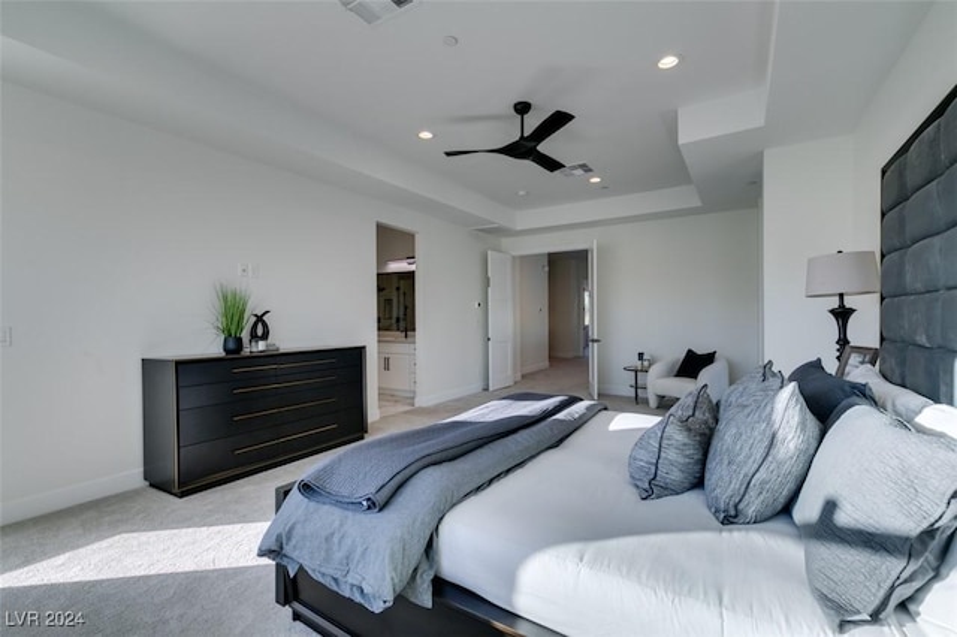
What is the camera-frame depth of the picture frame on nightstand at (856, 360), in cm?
259.0
